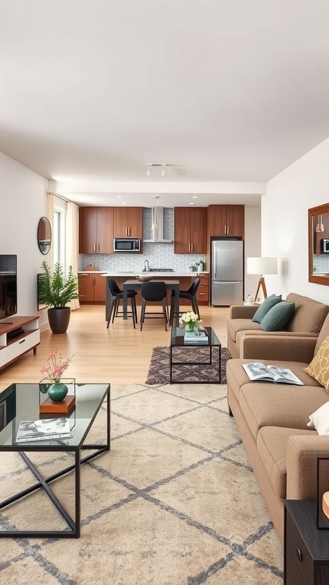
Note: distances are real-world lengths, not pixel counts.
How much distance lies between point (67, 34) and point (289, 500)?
8.63 feet

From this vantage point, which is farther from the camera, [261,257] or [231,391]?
[261,257]

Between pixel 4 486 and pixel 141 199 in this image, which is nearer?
pixel 4 486

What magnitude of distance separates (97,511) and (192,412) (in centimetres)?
145

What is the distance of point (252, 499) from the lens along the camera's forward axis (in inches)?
87.6

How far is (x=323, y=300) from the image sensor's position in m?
4.77

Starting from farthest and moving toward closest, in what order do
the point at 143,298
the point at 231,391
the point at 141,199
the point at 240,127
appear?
the point at 141,199, the point at 143,298, the point at 240,127, the point at 231,391

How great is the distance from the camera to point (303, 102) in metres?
3.67

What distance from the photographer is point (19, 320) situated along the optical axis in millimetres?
5387

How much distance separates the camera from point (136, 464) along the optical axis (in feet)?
8.48

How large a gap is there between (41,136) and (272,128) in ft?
7.90

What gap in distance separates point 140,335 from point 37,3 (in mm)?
5096

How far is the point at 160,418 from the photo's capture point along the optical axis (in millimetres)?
3324

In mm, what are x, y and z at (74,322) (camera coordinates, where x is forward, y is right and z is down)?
(8242, -1681, 560)

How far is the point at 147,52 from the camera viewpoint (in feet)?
9.07

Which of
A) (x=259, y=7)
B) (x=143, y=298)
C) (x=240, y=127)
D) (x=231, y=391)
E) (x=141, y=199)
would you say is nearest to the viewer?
(x=259, y=7)

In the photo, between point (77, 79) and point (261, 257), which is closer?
point (77, 79)

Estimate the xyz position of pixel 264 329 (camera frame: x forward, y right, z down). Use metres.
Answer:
(4.37, 0.99, 0.37)

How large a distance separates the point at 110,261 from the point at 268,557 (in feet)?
32.5

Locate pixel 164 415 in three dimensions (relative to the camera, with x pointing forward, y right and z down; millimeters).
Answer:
(3398, -2, 944)

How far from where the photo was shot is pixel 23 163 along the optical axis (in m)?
6.08

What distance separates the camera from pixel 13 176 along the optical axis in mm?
5832

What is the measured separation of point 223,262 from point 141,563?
344 inches
